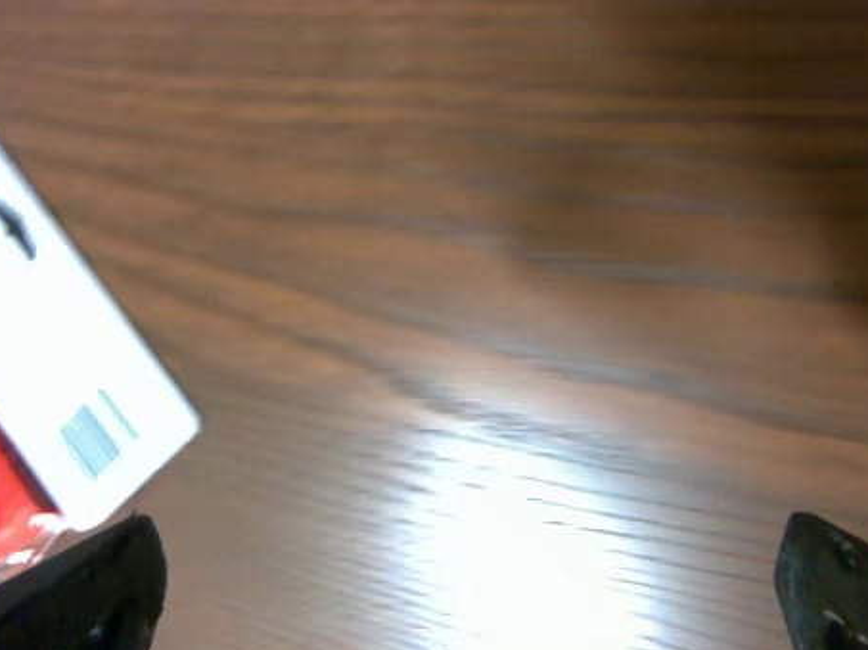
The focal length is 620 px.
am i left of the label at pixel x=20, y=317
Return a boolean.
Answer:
false
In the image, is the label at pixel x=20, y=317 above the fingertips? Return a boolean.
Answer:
True.
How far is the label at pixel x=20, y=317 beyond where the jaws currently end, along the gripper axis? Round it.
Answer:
That'd be 12 cm.
